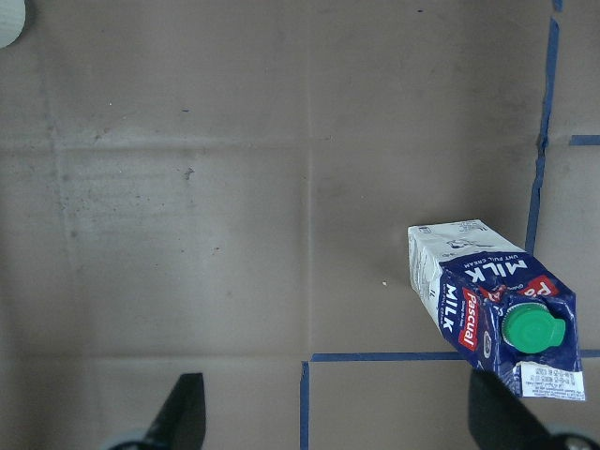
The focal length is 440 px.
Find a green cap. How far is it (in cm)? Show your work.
Location: (532, 330)
Endpoints: (502, 328), (564, 328)
Size in pixels = 564 - 502 = 62 px
True size ≈ 3.8 cm
Distance from the camera = focal length × true size / size in pixels = 440 × 3.8 / 62 = 27.0 cm
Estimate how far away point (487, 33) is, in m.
0.402
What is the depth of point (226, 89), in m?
0.414
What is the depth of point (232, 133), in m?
0.424
